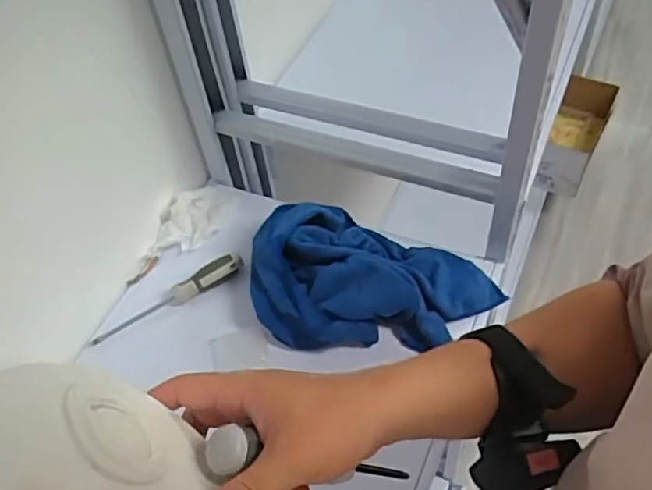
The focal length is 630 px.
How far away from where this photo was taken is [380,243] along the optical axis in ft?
2.35

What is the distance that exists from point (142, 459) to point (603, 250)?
6.954 feet

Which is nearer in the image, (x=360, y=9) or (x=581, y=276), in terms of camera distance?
(x=360, y=9)

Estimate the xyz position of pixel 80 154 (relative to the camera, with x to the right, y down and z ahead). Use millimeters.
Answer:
(-298, -110, 761)

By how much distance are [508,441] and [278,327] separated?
338mm

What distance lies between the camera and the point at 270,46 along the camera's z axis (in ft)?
4.64

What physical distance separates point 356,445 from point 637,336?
0.20 m

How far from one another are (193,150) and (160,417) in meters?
0.53

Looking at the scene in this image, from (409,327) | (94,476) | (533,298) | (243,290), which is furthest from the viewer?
(533,298)

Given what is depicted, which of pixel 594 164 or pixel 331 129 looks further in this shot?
pixel 594 164

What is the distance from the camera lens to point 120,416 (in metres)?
0.32

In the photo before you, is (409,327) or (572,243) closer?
(409,327)

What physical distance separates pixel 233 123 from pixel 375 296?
0.30m

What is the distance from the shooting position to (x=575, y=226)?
209.2 centimetres

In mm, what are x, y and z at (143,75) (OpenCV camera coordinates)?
(-215, -199, 736)

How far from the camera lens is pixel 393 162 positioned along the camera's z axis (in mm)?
724

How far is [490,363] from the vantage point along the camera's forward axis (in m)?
0.40

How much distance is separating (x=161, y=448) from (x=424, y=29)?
39.31 inches

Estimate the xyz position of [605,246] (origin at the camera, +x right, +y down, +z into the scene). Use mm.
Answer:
(959, 7, 2147)

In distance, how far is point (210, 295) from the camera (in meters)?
0.74

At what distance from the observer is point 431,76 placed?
1299mm

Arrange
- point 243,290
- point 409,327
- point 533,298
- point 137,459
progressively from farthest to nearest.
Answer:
1. point 533,298
2. point 243,290
3. point 409,327
4. point 137,459

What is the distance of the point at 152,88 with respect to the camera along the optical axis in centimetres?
75.4
